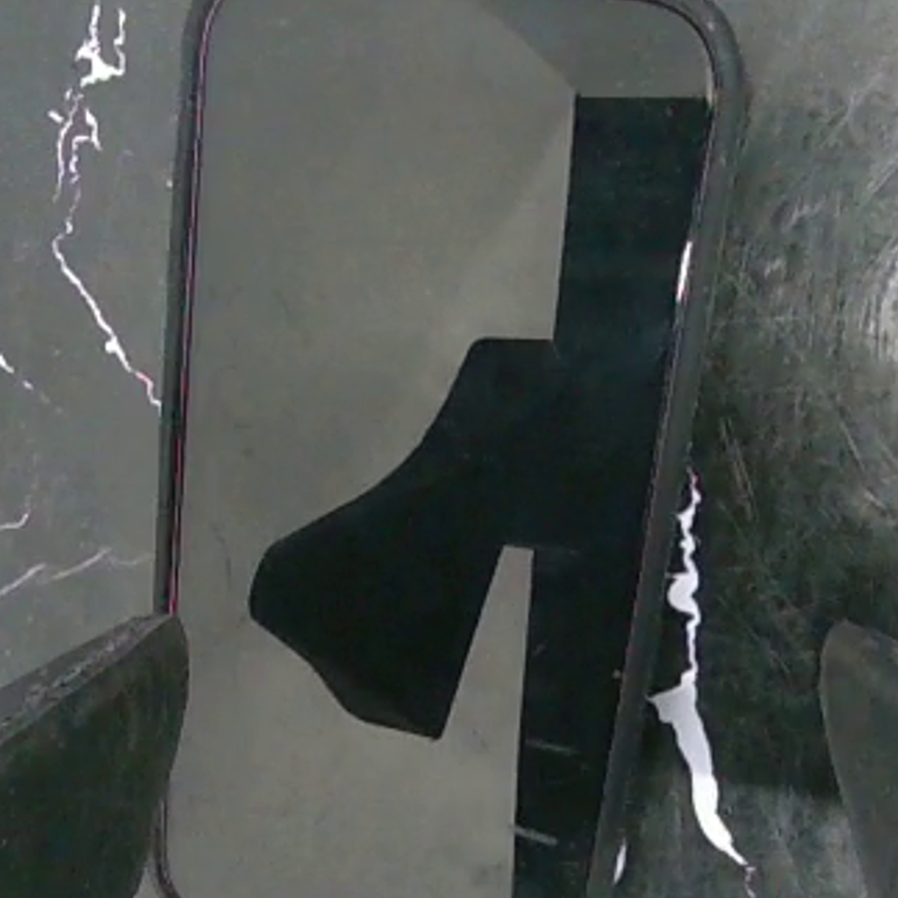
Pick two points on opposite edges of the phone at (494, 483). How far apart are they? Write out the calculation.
True size ~ 7.7 cm
Edge pixels: (164, 430), (675, 512)
Size in pixels = sqrt((675 - 164)**2 + (512 - 430)**2) = 518 px
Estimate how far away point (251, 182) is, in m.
0.151
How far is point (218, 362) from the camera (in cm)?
15.9
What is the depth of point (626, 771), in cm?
16.0
